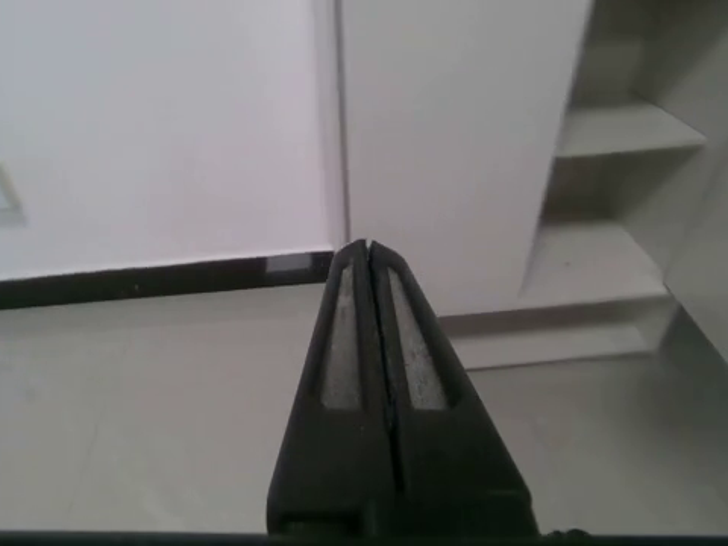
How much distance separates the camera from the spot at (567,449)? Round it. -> 68 centimetres
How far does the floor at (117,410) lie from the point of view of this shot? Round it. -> 70 centimetres
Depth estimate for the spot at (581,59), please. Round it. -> 73 centimetres
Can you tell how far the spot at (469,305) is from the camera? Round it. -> 67 centimetres
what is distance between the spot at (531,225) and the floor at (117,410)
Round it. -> 63 centimetres
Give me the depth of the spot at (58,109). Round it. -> 66 centimetres
